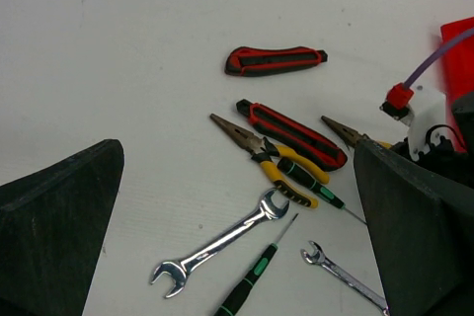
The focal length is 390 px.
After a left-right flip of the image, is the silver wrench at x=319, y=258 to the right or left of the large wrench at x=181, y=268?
left
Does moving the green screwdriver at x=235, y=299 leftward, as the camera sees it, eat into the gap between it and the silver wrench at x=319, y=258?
no
